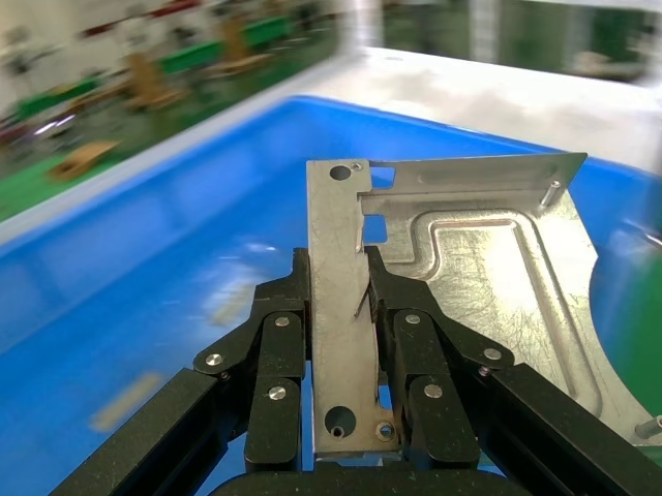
**Along the viewing direction, how far away is the spot at pixel [632, 342]? (in m) Just the number.**
0.610

**How far apart are the spot at pixel [576, 95] and the spot at pixel [639, 395] in real space, point to point? (in m) Just the number.**
0.377

**the depth at the spot at pixel [639, 395]? (in m) Just the number.**
0.546

**Between the spot at pixel [468, 137] and the spot at pixel [632, 342], what's the distance? (in m) Just the number.**
0.399

